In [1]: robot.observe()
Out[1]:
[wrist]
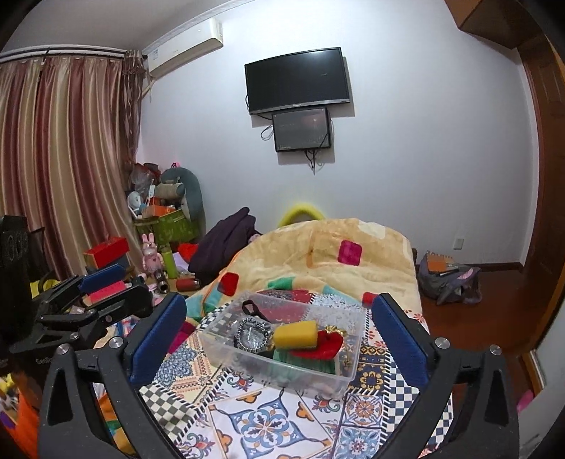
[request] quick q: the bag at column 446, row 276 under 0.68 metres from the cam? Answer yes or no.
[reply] No
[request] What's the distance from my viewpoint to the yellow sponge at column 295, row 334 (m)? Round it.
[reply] Approximately 0.3 metres
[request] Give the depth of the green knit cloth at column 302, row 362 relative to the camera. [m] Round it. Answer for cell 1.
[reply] Approximately 0.3 metres
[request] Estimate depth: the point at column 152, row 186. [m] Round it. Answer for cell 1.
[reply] Approximately 1.8 metres
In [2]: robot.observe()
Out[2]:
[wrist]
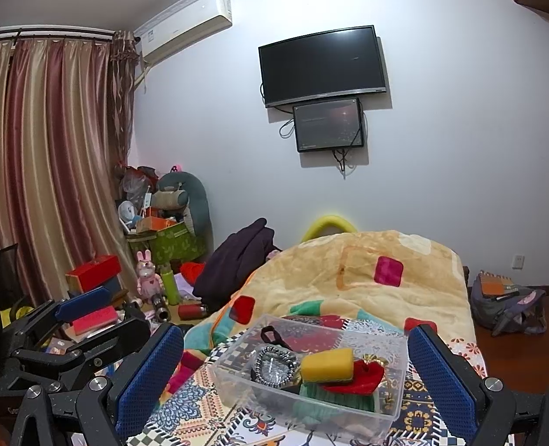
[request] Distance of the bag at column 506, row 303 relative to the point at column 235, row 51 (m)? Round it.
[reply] Approximately 2.3 metres
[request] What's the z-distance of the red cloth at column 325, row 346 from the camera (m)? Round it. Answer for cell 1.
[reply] Approximately 0.3 metres
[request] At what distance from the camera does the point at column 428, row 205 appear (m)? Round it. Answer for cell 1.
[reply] Approximately 1.4 metres
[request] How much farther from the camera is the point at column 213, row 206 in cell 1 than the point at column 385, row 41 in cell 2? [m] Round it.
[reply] 0.7 metres
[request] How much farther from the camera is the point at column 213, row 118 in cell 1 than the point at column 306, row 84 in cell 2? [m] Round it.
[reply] 0.2 metres
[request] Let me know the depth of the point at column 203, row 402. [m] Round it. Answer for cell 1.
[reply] Approximately 0.3 metres
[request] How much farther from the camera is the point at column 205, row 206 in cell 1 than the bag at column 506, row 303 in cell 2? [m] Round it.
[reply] 1.0 metres
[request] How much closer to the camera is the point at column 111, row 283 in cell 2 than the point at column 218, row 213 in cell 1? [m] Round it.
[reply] 0.8 metres
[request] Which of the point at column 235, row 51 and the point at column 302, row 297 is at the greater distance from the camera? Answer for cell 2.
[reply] The point at column 235, row 51
